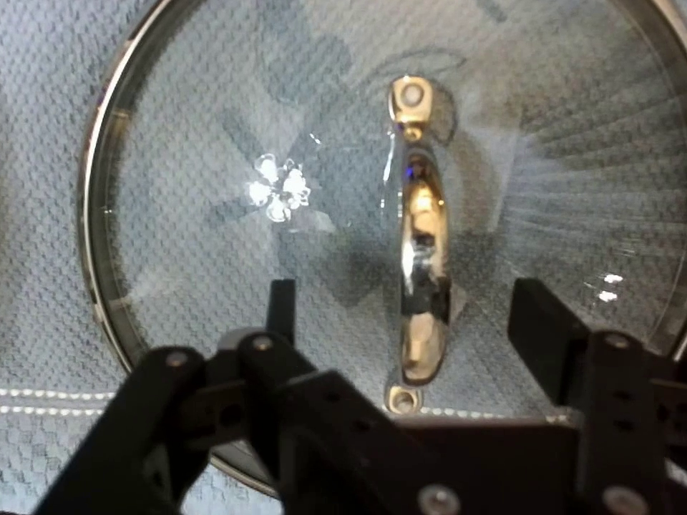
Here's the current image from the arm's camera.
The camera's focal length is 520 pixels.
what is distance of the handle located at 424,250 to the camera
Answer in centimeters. 18.0 centimetres
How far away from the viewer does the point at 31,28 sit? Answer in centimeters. 19.8 centimetres
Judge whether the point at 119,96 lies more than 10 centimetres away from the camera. yes
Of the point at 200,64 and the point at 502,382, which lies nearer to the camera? the point at 200,64
